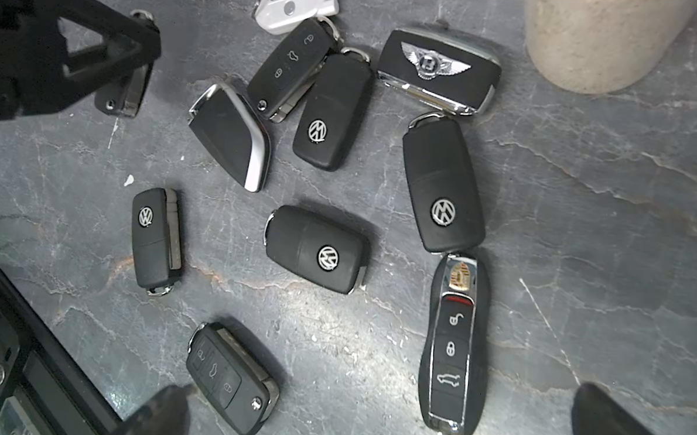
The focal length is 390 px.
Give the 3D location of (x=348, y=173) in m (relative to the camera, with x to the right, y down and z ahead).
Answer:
(0.001, -0.026, 0.238)

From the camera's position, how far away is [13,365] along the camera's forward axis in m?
0.36

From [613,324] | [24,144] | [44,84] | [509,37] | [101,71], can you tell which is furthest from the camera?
[24,144]

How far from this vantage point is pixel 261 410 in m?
0.24

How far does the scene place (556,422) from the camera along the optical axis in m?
0.19

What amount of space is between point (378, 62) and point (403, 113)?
0.03 meters

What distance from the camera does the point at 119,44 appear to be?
25.4 cm

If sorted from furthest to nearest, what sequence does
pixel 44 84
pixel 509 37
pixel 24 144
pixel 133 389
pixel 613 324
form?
1. pixel 24 144
2. pixel 133 389
3. pixel 44 84
4. pixel 509 37
5. pixel 613 324

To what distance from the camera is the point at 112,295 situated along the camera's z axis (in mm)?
326

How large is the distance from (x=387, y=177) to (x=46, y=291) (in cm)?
31.7

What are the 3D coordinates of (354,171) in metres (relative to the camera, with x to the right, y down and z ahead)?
(0.004, -0.027, 0.236)

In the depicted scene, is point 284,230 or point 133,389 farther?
point 133,389

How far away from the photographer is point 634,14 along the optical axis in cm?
10.6

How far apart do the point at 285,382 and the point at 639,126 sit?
0.761ft

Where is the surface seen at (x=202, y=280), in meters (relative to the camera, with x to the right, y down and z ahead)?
(-0.098, 0.039, 0.286)

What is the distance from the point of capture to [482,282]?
0.637ft

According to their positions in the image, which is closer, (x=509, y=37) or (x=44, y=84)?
(x=509, y=37)

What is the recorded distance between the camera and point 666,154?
165mm

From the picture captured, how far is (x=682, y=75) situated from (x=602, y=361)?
127 millimetres

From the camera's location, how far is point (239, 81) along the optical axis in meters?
0.28

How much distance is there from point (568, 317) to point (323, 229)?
5.15 inches

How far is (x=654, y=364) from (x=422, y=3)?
0.671 feet

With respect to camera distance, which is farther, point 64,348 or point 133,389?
point 64,348
